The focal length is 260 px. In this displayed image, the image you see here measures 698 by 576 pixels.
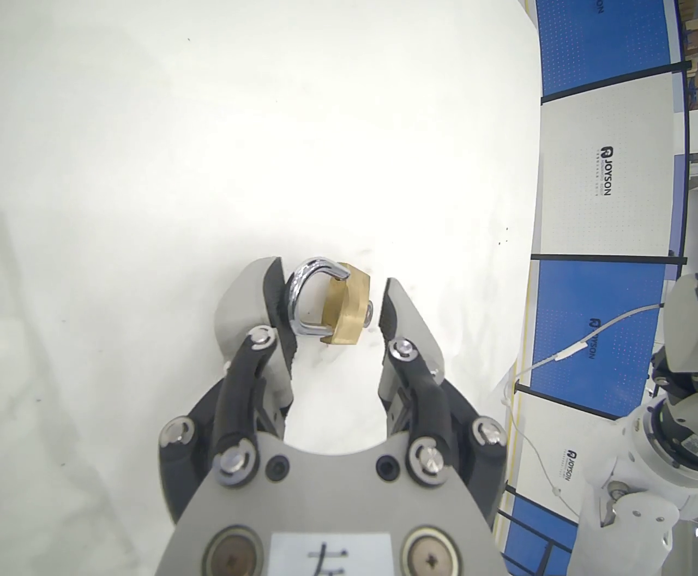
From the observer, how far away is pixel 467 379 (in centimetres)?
35.1

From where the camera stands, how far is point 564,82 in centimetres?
195.3

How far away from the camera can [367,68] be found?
0.156 metres

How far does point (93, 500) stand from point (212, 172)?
0.146m

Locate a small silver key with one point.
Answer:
(366, 313)

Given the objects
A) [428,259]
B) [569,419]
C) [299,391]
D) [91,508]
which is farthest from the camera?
[569,419]

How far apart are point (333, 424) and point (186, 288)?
135mm

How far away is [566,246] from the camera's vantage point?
2.252 meters

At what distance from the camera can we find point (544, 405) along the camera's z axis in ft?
8.092

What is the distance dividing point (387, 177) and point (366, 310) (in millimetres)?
95

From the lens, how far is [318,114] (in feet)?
0.454

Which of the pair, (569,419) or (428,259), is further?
(569,419)

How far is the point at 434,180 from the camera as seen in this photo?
8.63 inches

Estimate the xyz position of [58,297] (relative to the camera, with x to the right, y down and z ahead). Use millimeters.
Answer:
(-96, 3, 83)

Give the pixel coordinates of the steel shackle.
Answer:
[294,305]

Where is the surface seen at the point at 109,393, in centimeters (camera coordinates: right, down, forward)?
(-9.0, 4.1, 9.7)

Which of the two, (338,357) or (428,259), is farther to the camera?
(428,259)

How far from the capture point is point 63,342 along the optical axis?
0.086 metres

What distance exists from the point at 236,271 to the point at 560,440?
351.7 cm

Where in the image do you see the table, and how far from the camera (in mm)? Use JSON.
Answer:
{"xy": [163, 136], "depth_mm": 96}
